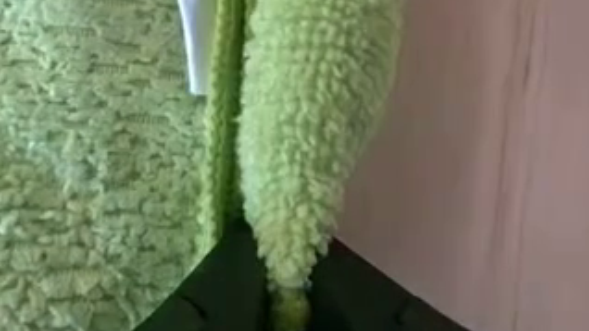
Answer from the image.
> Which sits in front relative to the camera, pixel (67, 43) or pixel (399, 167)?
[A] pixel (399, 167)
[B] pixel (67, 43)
[B] pixel (67, 43)
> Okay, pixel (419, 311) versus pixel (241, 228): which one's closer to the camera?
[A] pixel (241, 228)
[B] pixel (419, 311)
[B] pixel (419, 311)
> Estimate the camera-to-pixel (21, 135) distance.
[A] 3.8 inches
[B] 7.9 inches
[A] 3.8 inches
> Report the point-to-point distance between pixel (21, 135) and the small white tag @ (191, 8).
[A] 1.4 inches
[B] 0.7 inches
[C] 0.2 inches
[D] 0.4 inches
[A] 1.4 inches
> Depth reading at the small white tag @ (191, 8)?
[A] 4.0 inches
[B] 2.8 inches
[A] 4.0 inches
